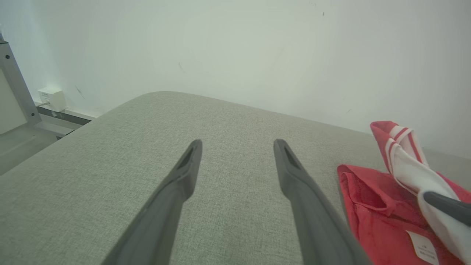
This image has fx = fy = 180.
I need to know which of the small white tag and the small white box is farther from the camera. the small white box
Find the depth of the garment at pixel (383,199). about 19.6cm
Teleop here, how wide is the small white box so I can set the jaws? about 9.0cm
